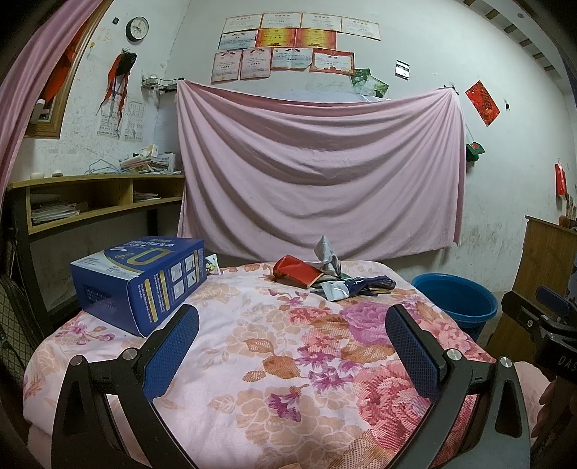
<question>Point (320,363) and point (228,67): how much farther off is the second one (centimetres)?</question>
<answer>88.7</answer>
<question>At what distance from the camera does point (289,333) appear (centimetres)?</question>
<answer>24.1</answer>
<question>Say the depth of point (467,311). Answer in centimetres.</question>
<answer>47.6</answer>
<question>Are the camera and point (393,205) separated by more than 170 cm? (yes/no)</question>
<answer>No</answer>
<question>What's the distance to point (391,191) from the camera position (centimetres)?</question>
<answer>118.1</answer>
